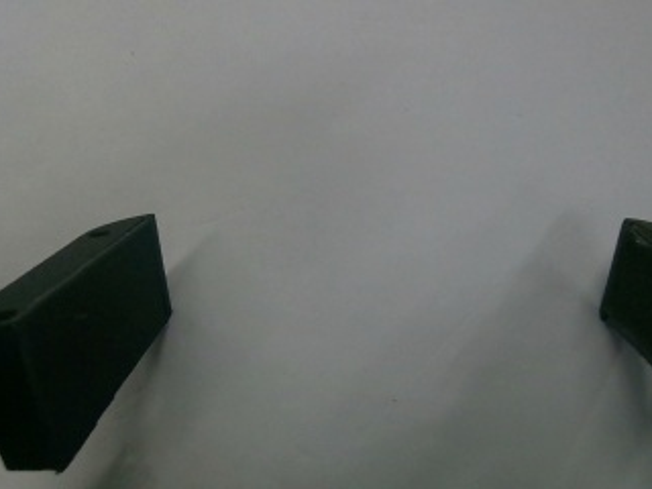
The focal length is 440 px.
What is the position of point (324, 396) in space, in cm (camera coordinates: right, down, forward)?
(0.0, 3.1, 9.0)

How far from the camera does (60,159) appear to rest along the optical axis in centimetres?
11.6

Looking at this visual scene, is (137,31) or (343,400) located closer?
(343,400)

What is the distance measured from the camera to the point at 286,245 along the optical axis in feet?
0.341

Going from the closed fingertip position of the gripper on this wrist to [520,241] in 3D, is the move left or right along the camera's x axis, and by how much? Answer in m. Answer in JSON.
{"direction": "right", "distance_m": 0.034}

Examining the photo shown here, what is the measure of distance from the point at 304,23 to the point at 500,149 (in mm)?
69

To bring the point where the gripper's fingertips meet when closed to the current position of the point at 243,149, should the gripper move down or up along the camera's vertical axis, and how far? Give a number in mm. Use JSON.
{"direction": "up", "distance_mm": 20}

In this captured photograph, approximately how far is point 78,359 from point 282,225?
0.052m

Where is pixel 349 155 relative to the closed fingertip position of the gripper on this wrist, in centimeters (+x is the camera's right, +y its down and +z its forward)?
(-0.6, -1.8, 0.7)

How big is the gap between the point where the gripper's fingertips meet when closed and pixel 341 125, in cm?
3.0

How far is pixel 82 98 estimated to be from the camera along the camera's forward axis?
124 mm

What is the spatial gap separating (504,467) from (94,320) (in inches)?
3.05

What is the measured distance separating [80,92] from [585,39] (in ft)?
0.479

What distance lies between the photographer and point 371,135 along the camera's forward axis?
116 millimetres

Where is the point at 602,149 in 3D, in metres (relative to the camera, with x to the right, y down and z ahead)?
(0.074, -0.025, 0.112)

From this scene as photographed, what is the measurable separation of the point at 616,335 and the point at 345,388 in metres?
0.061

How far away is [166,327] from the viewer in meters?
0.098

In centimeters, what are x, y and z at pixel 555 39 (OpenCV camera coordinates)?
(6.9, -6.2, 12.8)

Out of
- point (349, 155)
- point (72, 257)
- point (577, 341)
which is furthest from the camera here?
point (349, 155)

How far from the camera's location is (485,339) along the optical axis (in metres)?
0.093

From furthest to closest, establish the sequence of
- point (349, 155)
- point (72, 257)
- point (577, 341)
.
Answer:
point (349, 155) > point (577, 341) > point (72, 257)

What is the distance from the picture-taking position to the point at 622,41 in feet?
0.414

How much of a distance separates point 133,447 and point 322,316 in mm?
44

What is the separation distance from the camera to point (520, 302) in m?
0.096

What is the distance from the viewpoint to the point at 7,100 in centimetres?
12.4

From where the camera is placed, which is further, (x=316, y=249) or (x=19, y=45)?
(x=19, y=45)
